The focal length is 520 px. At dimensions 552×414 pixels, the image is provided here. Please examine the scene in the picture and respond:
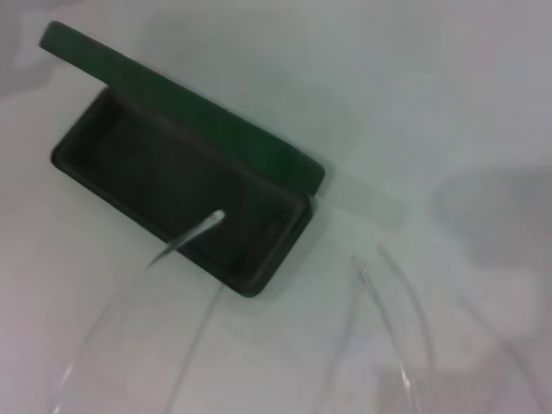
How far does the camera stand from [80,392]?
281 millimetres

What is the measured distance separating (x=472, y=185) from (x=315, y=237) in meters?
0.089

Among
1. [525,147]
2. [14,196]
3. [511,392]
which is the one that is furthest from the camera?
[14,196]

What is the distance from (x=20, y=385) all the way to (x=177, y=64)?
21.7 cm

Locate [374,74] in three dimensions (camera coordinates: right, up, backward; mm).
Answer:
(57, 82, -321)

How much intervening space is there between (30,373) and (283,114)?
0.207 metres

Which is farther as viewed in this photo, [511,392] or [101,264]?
[101,264]

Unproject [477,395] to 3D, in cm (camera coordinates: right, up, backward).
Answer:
(9.1, -8.7, -24.6)

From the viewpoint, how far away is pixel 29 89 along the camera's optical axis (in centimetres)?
37.3

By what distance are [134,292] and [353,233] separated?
0.419 feet

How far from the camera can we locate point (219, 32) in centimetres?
35.8

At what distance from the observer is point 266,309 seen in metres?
0.280

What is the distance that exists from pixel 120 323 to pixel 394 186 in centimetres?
17.1

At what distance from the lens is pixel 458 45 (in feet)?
1.039

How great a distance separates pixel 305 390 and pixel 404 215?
10.5cm

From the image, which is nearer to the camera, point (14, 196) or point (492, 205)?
point (492, 205)

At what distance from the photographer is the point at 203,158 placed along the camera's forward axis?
31.4 centimetres

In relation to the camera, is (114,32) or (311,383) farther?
(114,32)

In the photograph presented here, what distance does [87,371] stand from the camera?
28.5 cm

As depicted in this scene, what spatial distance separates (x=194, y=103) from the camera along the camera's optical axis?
241mm

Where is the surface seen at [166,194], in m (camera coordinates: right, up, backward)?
(-0.069, 0.008, -0.310)

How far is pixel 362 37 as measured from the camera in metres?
0.333

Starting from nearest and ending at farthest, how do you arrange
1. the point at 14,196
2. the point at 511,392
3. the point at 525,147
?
the point at 511,392, the point at 525,147, the point at 14,196
